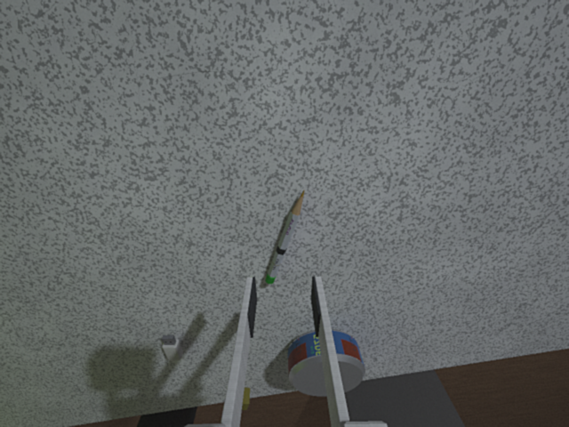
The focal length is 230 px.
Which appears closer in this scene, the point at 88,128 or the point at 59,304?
the point at 88,128

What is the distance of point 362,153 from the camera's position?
0.533 ft

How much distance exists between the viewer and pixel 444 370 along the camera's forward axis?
1976 mm

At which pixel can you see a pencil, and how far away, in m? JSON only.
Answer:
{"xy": [284, 240], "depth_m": 0.189}

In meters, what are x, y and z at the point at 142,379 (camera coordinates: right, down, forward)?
(-0.189, 0.221, 0.308)

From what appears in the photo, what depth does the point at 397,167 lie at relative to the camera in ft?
0.553

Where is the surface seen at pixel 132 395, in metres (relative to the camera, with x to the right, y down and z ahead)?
(-0.217, 0.259, 0.329)

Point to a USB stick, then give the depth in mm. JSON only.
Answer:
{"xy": [172, 348], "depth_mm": 257}

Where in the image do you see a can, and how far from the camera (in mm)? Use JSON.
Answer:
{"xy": [311, 365], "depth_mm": 236}

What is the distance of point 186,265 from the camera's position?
0.210 m

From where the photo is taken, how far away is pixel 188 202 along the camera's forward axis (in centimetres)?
17.8

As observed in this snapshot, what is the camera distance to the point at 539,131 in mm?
158

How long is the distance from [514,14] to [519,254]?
19.6 cm

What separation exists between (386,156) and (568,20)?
0.114 meters

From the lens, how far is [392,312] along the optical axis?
253mm

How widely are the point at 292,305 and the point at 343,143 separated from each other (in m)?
0.169

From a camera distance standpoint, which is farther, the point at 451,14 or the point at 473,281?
the point at 473,281

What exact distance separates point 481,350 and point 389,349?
0.121m

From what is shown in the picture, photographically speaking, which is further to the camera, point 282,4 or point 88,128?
point 88,128

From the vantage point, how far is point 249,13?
0.123 metres
